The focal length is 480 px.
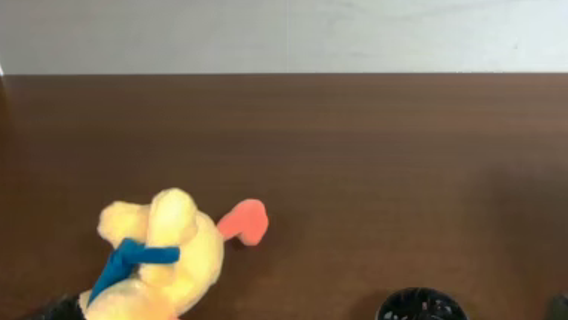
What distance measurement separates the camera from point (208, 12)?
0.61 meters

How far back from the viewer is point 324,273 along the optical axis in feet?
1.09

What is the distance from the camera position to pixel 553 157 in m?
0.42

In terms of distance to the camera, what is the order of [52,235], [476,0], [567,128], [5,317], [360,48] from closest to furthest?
1. [5,317]
2. [52,235]
3. [567,128]
4. [476,0]
5. [360,48]

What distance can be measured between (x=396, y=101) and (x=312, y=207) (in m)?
0.20

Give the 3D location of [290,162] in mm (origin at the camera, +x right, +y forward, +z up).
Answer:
(7, 455, -3)

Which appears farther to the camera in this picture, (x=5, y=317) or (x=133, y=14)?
(x=133, y=14)

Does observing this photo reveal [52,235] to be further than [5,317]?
Yes

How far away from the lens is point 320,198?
404mm

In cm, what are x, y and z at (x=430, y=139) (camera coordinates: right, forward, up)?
(14.5, 46.8, 2.1)

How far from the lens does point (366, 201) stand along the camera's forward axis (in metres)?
0.40

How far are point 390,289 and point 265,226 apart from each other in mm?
100

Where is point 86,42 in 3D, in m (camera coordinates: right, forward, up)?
(-0.266, 0.670, 0.160)

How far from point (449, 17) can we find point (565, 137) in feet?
0.66

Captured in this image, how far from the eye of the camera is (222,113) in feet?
1.81

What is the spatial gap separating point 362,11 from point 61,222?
397mm

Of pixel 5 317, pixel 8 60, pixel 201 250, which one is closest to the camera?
pixel 201 250

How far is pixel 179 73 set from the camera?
66.9 centimetres

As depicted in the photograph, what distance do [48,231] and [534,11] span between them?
1.808 ft

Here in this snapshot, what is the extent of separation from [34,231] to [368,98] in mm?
357

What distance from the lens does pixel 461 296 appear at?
304 mm

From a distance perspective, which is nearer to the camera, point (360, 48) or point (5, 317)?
point (5, 317)

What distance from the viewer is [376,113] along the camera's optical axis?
0.52 m
